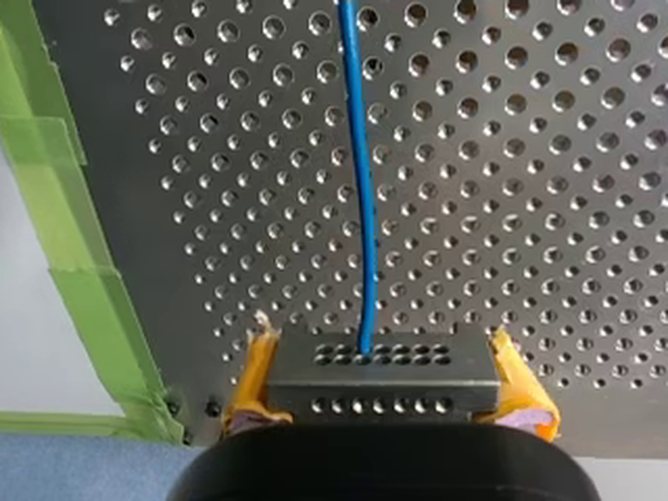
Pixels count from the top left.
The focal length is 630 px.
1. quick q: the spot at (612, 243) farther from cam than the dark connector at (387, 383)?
yes
